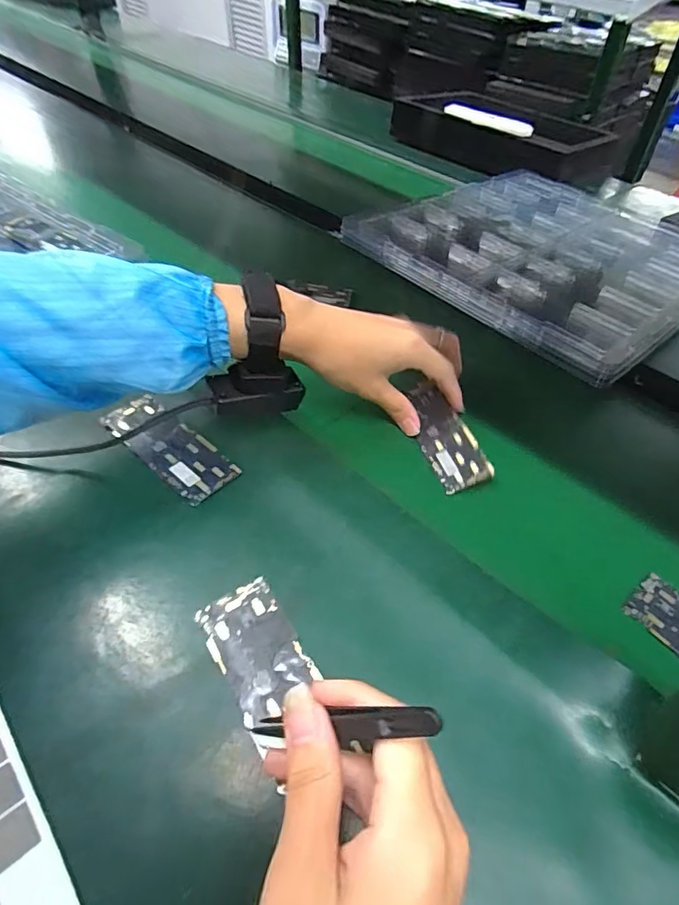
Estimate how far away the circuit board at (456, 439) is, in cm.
42.2
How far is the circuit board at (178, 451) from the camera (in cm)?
37.9
